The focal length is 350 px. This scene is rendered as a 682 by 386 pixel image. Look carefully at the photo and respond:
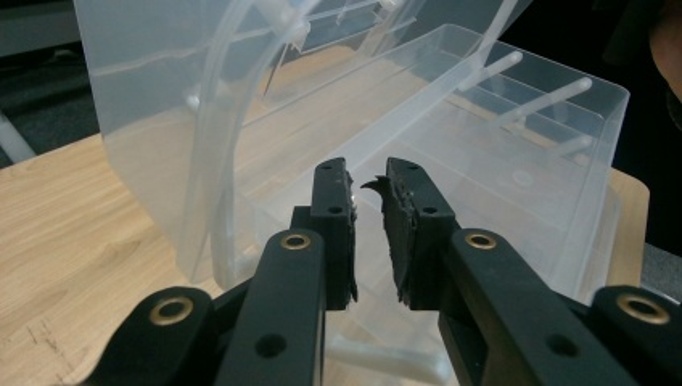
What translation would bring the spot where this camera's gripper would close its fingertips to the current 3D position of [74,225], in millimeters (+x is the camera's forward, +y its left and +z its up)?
(222, 266, -30)

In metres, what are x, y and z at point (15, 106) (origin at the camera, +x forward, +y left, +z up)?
(1.409, 1.324, 0.350)

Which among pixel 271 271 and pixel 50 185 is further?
pixel 50 185

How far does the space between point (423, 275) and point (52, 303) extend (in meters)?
0.328

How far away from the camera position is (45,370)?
0.248 m

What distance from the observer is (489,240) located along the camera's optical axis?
0.255 ft

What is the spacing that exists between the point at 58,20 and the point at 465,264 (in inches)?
70.60

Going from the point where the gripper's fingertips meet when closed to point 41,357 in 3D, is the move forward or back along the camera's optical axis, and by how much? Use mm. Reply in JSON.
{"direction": "forward", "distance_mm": 142}

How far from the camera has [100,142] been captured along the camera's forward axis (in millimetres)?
417

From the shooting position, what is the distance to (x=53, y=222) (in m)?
0.333

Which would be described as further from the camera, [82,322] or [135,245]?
[135,245]

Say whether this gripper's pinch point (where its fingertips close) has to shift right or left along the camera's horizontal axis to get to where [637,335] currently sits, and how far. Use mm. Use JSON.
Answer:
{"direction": "right", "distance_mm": 36}

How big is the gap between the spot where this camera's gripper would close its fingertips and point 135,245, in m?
0.302

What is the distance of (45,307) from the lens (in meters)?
0.278

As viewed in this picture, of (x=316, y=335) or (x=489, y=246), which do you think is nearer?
(x=316, y=335)

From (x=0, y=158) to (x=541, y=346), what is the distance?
1.672 meters

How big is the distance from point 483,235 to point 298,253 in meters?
0.042

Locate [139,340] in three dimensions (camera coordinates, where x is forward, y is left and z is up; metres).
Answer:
(0.052, 0.031, -0.022)

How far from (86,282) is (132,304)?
4.9 centimetres

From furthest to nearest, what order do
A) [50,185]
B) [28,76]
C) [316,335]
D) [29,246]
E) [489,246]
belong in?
[28,76] > [50,185] > [29,246] > [489,246] > [316,335]

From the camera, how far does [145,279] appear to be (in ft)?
1.005

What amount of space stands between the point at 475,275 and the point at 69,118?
1.788 metres

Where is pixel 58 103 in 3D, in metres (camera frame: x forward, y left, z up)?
(1.466, 1.197, 0.379)

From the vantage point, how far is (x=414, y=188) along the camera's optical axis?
95 mm

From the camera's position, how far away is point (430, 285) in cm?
8.8

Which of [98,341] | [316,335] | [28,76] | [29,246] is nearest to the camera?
[316,335]

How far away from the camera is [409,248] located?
86 millimetres
